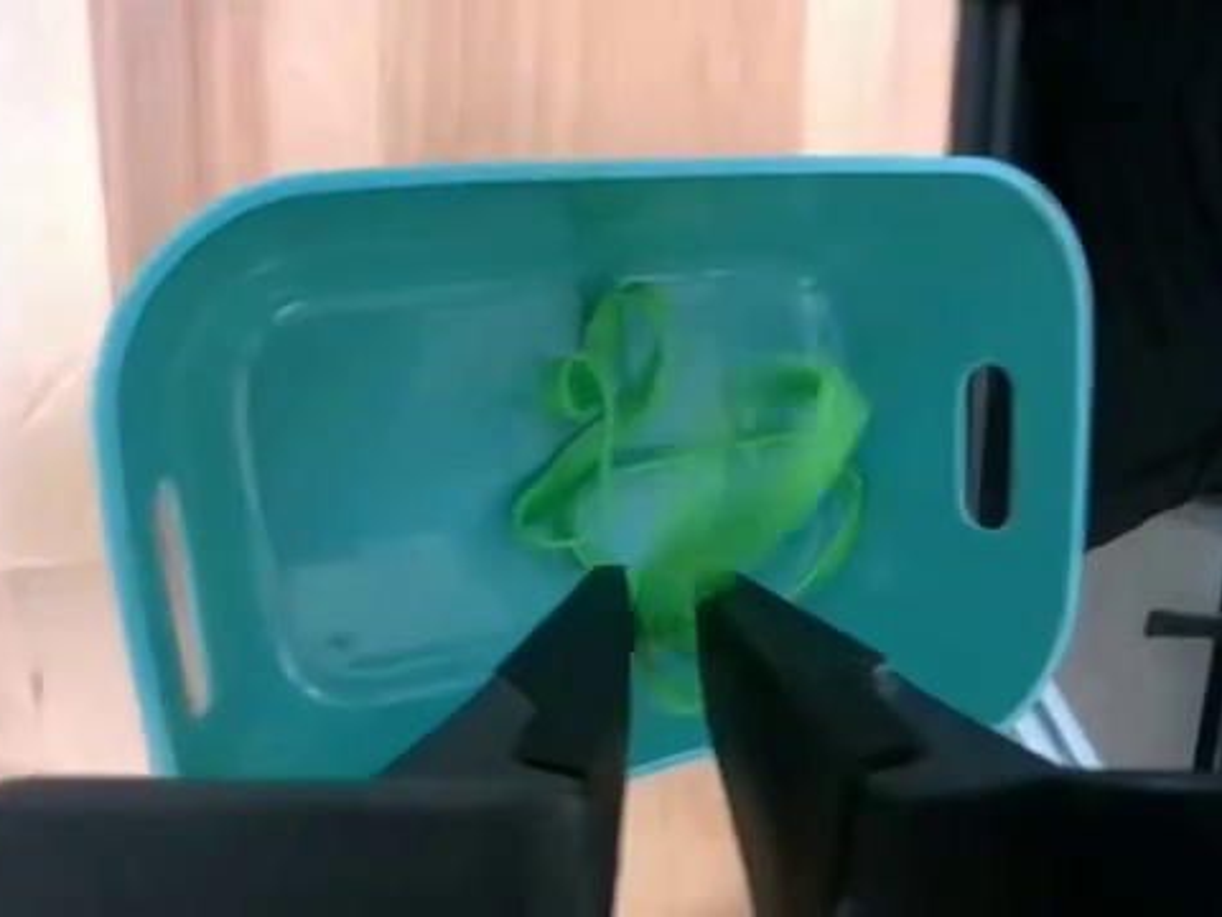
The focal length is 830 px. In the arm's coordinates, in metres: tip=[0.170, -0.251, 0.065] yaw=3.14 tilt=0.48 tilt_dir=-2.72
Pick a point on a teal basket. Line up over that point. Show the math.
Teal basket: pixel (344, 322)
Where the gripper would land: (489, 514)
Offset right in the image ≈ -0.027 m
Offset up in the image ≈ 0.039 m
Image right, in the arm's axes = (cos(yaw), sin(yaw)) = (cos(3.14), sin(3.14)) = (-1.000, 0.002)
Image up, in the arm's axes = (-sin(yaw), cos(yaw)) = (-0.002, -1.000)
Move = offset right * image right + offset up * image up = -0.027 * (-1.000, 0.002) + 0.039 * (-0.002, -1.000) = (0.027, -0.039) m
Target = tip + move = (0.170, -0.251) + (0.027, -0.039) = (0.197, -0.290) m
Distance to move = sqrt(0.027^2 + (-0.039)^2) = 0.047 m
Lined up already (within 0.02 m)? 0.047 >= 0.02, so no
